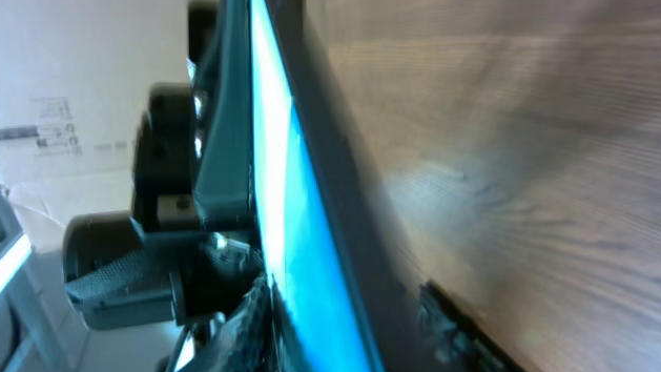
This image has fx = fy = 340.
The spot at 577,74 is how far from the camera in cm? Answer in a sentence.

It's about 28.1cm away.

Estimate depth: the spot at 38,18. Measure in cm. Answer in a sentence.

I'd say 59.9cm.

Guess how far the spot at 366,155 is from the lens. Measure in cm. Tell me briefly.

68.3cm from the camera.

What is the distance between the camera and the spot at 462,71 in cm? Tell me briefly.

Depth: 39.8cm.

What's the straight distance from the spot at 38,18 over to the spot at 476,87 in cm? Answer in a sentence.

The distance is about 74.7cm.

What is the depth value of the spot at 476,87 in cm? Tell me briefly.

Roughly 38.2cm from the viewpoint.

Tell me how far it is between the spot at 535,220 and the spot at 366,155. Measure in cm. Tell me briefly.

Roughly 37.6cm.

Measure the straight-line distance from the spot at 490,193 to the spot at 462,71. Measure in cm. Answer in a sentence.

That's roughly 14.5cm.

